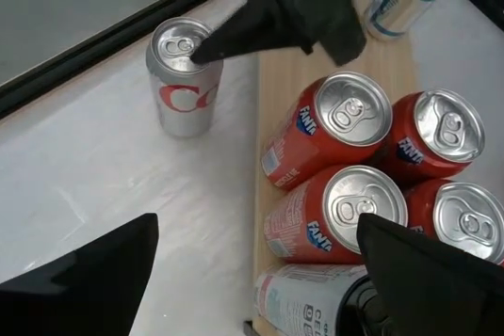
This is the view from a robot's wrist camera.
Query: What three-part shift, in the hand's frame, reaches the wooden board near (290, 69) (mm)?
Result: 61 to the right, 48 up, 267 forward
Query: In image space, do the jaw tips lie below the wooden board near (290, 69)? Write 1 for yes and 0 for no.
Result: 1
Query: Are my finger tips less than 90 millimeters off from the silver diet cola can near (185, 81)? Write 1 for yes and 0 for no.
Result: 0
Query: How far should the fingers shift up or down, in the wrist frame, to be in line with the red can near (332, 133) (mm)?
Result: 13 up
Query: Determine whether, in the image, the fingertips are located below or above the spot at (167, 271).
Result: above
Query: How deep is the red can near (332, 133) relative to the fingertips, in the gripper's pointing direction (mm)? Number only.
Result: 93
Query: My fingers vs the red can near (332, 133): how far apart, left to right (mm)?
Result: 56 to the right
